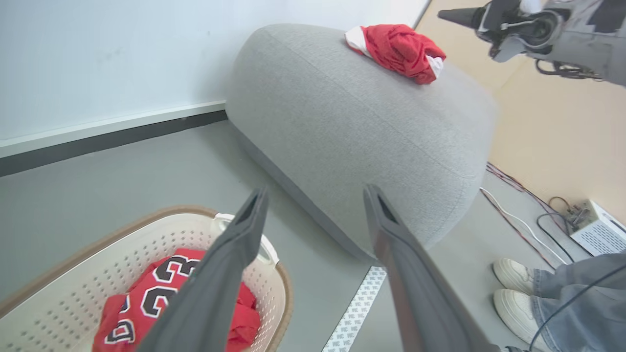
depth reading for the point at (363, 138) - 39.6 cm
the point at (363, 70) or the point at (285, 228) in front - The point at (363, 70)
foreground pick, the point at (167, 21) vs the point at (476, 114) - The point at (167, 21)
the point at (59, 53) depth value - 34.6 cm
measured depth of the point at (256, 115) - 50.7 cm
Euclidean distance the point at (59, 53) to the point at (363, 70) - 50.1 cm
